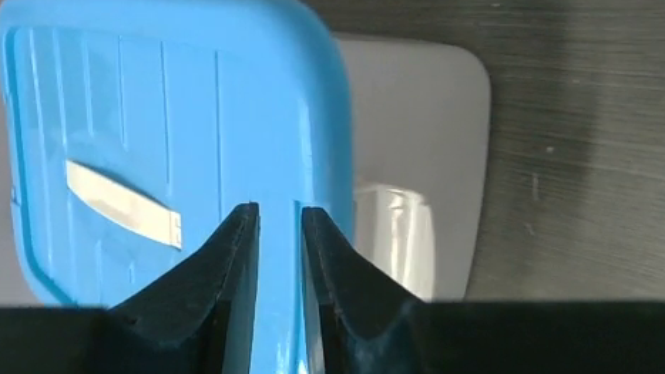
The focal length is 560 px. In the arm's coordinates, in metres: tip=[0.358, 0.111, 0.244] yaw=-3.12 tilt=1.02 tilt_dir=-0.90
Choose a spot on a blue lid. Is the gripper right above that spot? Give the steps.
Blue lid: at (204, 100)
Spot straight below the gripper: (574, 142)
Offset right in the picture ≈ -0.096 m
Offset up in the picture ≈ 0.027 m
Picture right, in the arm's axes = (cos(yaw), sin(yaw)) = (cos(-3.12), sin(-3.12)) = (-1.000, -0.022)
Picture up, in the arm's axes = (-sin(yaw), cos(yaw)) = (0.022, -1.000)
Move = offset right · picture right + offset up · picture up = -0.096 · (-1.000, -0.022) + 0.027 · (0.022, -1.000) = (0.097, -0.025) m
Target = tip + move = (0.358, 0.111) + (0.097, -0.025) = (0.455, 0.086) m
Distance to move = √(0.097² + (-0.025)²) = 0.100 m
Lined up (within 0.02 m)? 0.100 ≥ 0.02, so no
